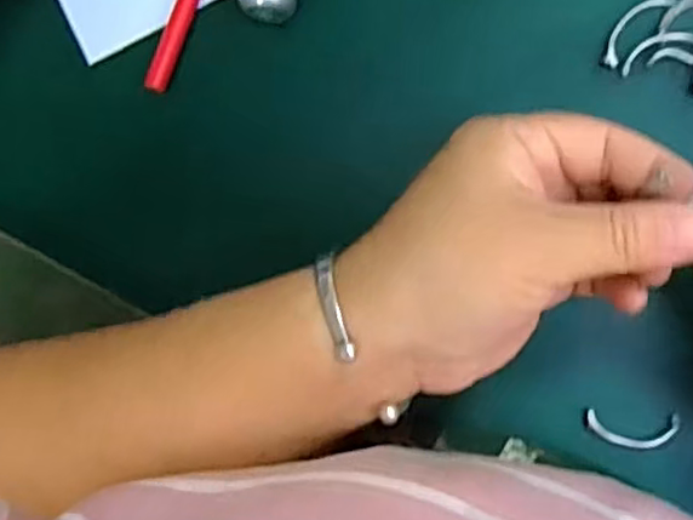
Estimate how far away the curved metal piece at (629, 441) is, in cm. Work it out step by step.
Endpoints: (582, 422), (680, 427)
Physical size ≈ 3.8 cm
Size in the image = √((680 − 582)² + (427 − 422)²) = 98 px
Focal length ≈ 770 px
Distance = focal length × physical size / size in the image = 770 × 3.8 / 98 = 29.9 cm
